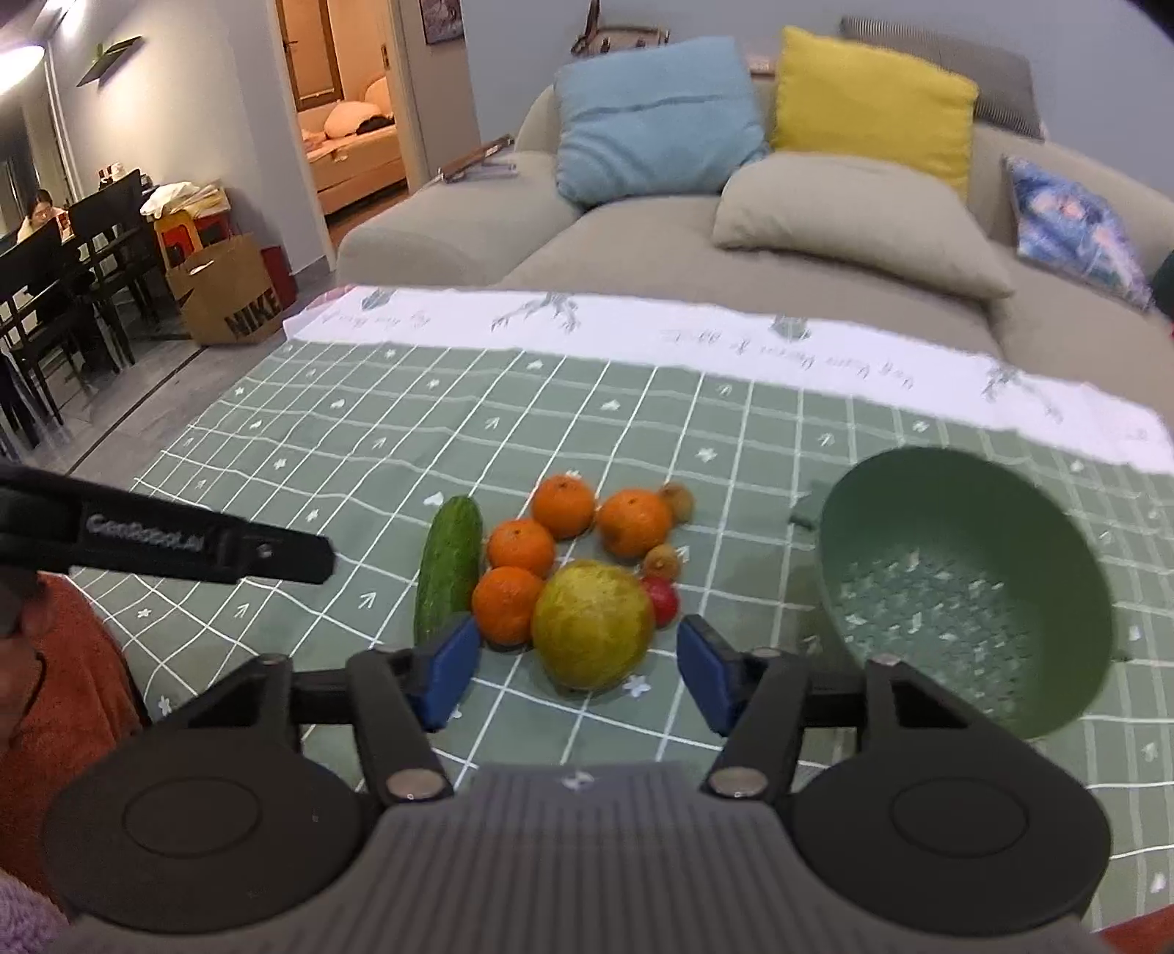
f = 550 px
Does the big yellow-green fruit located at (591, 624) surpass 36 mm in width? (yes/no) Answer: yes
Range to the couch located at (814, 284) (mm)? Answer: That's 638 mm.
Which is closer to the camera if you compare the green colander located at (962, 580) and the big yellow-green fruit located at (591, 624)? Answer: That would be the big yellow-green fruit.
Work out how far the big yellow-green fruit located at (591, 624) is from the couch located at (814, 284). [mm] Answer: Estimated: 588 mm.
